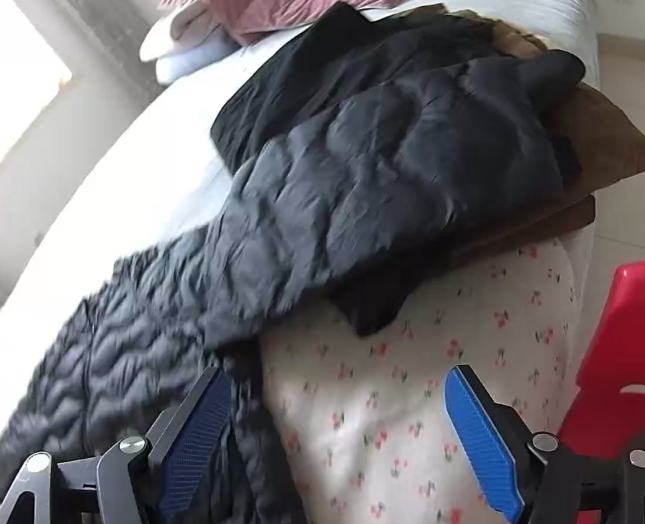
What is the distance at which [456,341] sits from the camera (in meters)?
0.26

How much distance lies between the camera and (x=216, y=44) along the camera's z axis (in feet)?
3.87

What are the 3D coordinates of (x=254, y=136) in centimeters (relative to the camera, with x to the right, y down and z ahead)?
(-8.8, -16.0, 43.7)

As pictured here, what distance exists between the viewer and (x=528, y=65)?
0.877ft

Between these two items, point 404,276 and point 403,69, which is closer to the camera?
point 404,276

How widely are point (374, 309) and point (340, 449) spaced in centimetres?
11.2

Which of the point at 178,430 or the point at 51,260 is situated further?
the point at 51,260

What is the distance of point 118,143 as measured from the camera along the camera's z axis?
4.167 feet

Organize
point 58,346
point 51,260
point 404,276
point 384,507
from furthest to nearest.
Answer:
point 51,260, point 58,346, point 404,276, point 384,507

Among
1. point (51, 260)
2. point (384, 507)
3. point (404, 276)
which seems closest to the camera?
point (384, 507)

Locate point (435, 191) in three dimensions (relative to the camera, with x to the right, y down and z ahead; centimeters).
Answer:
(7.7, -4.9, 23.5)

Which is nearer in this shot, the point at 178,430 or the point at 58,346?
the point at 178,430

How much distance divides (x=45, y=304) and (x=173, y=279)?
624 mm

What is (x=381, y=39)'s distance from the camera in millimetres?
403

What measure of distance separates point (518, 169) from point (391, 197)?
9.7cm

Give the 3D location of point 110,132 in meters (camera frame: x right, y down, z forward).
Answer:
(-1.434, -0.885, 2.013)

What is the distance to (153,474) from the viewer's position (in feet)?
0.21

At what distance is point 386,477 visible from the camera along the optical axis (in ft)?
0.72

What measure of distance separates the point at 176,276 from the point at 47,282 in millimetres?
713

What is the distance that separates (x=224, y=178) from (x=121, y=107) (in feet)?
6.92

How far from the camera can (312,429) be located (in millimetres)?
268

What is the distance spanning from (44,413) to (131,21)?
2463 millimetres

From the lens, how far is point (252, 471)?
0.23 metres
